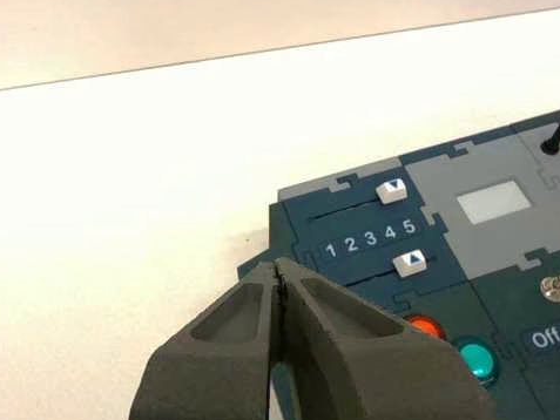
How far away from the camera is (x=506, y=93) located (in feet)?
1.833

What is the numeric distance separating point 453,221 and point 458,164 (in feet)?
0.168

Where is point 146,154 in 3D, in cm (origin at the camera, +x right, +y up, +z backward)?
(-13.7, 5.7, -51.1)

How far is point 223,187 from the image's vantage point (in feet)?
1.618

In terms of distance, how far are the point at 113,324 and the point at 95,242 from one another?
0.271 ft

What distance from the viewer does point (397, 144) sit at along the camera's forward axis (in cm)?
52.1

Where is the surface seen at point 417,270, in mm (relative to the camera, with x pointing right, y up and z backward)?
(92, -41, -352)

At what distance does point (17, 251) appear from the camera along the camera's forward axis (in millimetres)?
455

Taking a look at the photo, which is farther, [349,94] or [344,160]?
[349,94]

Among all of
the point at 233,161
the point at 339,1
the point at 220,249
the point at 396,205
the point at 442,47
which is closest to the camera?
the point at 396,205

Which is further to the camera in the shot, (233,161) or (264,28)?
(264,28)

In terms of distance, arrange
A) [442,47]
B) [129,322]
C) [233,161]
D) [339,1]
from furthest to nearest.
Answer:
[442,47]
[339,1]
[233,161]
[129,322]

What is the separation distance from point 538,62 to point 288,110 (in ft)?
0.943

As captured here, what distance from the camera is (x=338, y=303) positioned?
0.351 feet

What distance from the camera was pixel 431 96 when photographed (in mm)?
554

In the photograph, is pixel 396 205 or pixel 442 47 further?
pixel 442 47

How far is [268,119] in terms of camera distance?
0.537 meters

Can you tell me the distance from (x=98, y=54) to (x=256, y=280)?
498 mm

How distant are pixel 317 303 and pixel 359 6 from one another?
0.521 meters

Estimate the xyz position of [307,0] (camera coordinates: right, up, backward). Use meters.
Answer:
(0.028, 0.224, -0.539)

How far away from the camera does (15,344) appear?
16.26 inches

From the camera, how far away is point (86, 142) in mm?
519

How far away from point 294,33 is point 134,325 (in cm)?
36.1
